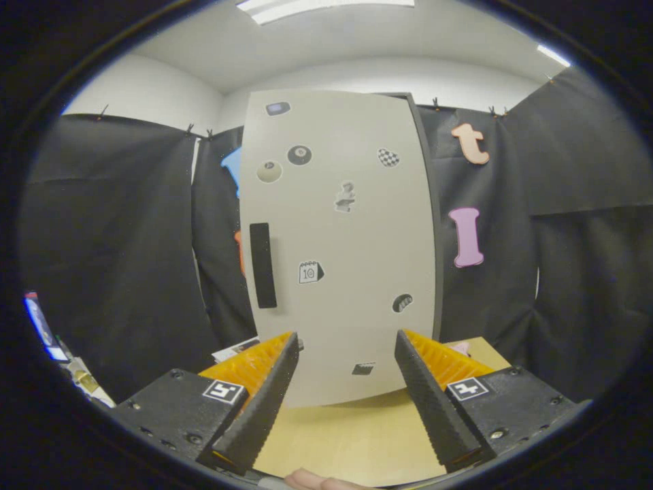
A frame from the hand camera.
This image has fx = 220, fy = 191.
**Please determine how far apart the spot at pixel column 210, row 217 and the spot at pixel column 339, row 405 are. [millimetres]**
1136 millimetres.

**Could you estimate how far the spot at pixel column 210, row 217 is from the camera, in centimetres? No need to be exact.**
105 centimetres.

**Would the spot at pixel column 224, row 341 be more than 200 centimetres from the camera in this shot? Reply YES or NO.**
NO.

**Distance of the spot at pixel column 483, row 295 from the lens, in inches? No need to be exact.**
32 inches.

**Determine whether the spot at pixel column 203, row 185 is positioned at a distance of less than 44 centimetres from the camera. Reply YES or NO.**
NO.

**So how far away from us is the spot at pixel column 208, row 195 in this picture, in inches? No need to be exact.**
41 inches.

